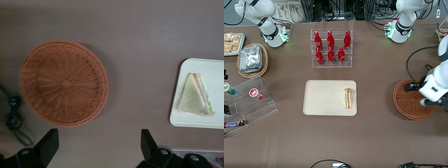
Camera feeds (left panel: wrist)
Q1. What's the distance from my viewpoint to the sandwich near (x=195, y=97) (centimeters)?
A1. about 52.3cm

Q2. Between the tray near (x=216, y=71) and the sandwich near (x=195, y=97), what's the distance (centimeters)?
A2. about 11.3cm

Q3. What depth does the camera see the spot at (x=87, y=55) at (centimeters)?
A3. about 43.0cm

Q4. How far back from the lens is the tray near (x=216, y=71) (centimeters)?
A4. about 49.8cm

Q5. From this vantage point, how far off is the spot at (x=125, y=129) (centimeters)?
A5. about 56.2cm

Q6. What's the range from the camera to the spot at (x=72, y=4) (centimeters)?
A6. about 43.9cm

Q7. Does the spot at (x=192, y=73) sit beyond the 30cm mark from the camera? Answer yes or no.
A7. yes

